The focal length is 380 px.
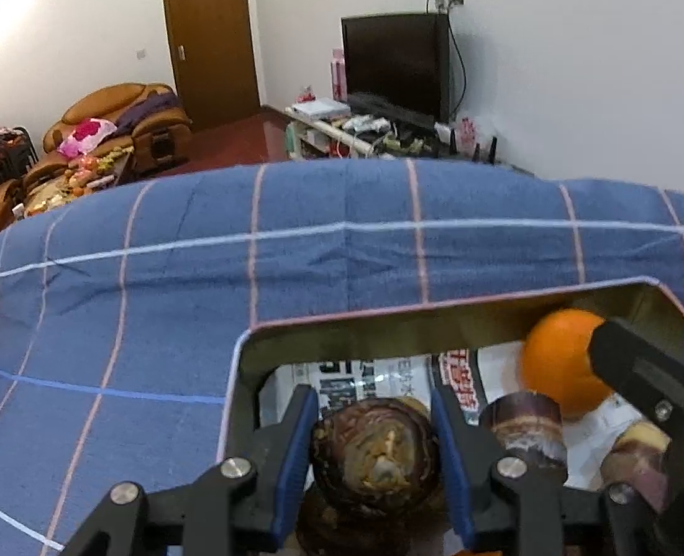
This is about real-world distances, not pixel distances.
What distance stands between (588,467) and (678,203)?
19.5 cm

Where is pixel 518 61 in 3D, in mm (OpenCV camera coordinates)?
(583, -755, 1051)

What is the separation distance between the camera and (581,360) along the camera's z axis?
127mm

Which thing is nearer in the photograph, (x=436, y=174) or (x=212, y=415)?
(x=212, y=415)

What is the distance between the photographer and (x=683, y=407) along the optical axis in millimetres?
55

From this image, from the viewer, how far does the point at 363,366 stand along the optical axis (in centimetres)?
16.7

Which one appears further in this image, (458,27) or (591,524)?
(458,27)

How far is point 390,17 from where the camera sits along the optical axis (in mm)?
1333

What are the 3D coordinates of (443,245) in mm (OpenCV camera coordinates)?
(52, -17, 192)

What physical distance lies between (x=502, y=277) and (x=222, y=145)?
3501 millimetres

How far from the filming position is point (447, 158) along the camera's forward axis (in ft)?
3.922

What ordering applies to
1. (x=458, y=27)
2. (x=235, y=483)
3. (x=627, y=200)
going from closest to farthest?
(x=235, y=483)
(x=627, y=200)
(x=458, y=27)

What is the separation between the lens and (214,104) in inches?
146.90

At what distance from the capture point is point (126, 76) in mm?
3080

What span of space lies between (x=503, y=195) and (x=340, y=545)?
0.186 m

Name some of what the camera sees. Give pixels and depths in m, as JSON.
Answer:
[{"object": "tin", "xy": [508, 304], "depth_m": 0.151}, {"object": "dark root", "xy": [375, 456], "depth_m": 0.091}]

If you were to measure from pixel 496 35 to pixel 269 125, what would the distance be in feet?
9.610

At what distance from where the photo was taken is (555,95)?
38.51 inches
